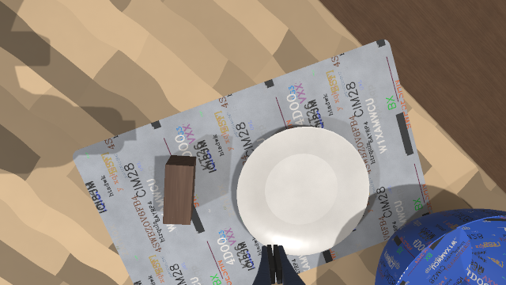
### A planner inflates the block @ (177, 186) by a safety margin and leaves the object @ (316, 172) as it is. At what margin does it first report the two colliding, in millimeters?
54 mm

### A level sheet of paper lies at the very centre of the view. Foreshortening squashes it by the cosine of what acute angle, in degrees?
12°

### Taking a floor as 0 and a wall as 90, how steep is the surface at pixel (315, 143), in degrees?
21°

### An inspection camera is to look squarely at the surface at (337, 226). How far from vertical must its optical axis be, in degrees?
21°

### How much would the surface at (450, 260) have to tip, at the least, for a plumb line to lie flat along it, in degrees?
90°

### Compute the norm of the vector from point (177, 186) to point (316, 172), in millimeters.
182 mm

